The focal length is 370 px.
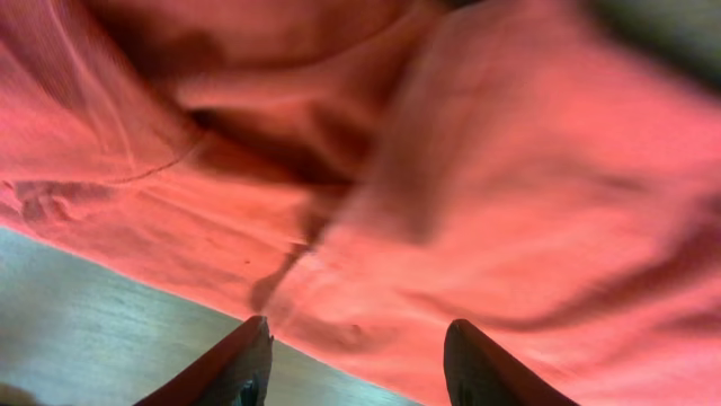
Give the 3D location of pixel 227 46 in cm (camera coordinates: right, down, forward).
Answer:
(-4.3, -5.1, 12.1)

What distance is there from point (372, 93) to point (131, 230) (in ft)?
0.405

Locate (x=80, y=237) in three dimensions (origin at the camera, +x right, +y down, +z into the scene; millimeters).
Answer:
(-127, 16, 167)

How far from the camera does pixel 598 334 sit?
163mm

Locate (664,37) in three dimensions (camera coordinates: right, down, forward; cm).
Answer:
(9.0, -4.8, 10.7)

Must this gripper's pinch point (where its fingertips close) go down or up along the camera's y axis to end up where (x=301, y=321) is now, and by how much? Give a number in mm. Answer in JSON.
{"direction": "down", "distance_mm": 24}

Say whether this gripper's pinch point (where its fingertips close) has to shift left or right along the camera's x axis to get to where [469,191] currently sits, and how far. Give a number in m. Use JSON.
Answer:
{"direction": "right", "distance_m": 0.040}

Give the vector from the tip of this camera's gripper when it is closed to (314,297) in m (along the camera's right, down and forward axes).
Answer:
(-0.019, 0.009, 0.073)

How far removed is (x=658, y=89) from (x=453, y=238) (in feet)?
0.261

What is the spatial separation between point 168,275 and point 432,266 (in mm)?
126

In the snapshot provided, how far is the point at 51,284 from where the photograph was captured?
0.201 m

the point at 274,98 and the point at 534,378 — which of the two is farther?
the point at 274,98

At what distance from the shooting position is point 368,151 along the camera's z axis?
0.429 feet

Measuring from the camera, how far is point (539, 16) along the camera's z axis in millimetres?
105

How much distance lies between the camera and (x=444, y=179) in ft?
0.428

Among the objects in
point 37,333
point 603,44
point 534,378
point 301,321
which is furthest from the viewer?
point 37,333

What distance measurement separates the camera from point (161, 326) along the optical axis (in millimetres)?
210

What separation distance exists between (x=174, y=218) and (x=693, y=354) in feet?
0.774

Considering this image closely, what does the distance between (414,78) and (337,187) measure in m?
0.048

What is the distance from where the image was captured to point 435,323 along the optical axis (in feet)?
0.551

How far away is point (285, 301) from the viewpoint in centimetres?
17.3

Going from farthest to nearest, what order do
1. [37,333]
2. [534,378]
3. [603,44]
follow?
[37,333] → [603,44] → [534,378]

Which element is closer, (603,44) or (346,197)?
(603,44)

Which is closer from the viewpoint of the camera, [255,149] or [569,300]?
[255,149]

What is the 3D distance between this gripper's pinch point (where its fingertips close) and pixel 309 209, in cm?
5.9

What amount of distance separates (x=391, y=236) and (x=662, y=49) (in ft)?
0.339

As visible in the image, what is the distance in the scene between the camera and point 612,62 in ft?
0.358
